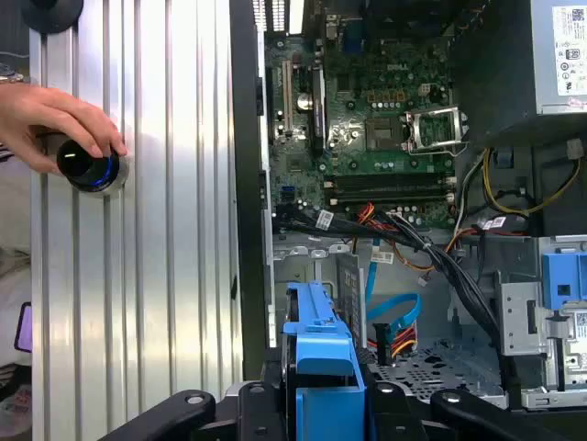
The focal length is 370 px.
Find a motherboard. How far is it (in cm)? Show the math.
Pixel: (343, 89)
Edges: (356, 19), (364, 203)
Size in the image = √((364 − 356)² + (203 − 19)²) = 184 px
Physical size ≈ 21.0 cm
Distance = focal length × physical size ÷ size in the image = 370 × 21.0 ÷ 184 = 42.2 cm
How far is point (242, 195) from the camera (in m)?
0.287
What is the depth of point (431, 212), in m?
0.448
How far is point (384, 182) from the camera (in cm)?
43.9
